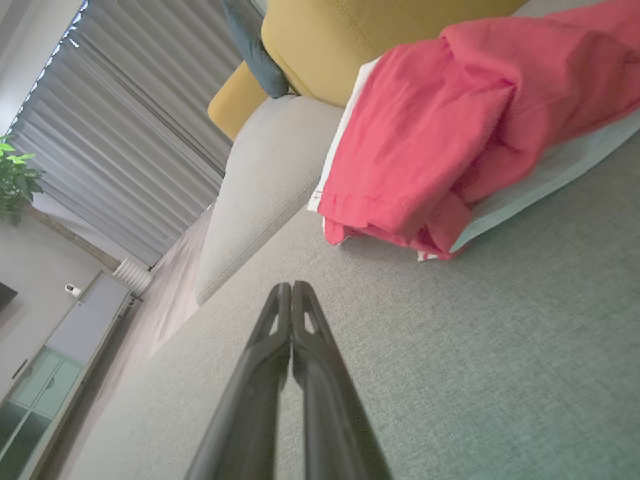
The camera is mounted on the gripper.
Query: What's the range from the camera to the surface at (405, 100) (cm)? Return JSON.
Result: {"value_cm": 21.7}
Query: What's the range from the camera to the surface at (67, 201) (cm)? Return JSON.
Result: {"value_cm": 360.9}
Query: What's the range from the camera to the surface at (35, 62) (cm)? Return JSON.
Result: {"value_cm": 303.9}
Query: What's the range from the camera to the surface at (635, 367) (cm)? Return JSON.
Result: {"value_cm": 12.4}
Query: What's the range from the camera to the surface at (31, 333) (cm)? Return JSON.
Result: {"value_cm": 231.5}
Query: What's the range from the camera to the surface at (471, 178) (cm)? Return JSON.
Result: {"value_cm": 16.7}
